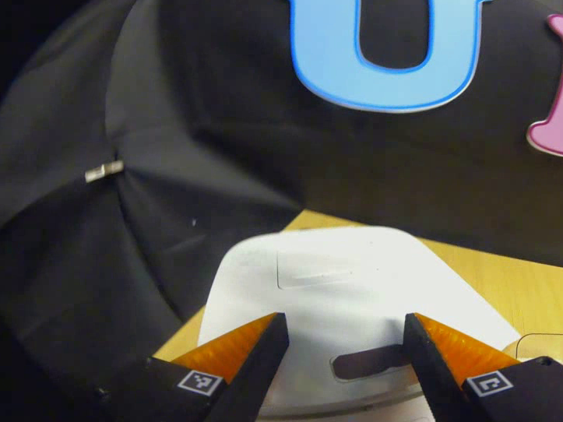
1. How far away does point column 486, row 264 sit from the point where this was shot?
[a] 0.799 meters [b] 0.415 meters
[b]
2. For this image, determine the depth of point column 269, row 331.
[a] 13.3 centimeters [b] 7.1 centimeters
[a]
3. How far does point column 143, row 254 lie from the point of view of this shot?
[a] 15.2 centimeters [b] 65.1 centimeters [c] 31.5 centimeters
[b]
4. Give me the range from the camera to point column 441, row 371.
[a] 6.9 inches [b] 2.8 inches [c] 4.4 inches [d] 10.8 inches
[b]
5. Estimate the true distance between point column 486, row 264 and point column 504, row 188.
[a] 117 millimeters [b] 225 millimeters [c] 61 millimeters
[b]
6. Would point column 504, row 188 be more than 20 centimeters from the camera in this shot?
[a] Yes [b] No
[a]
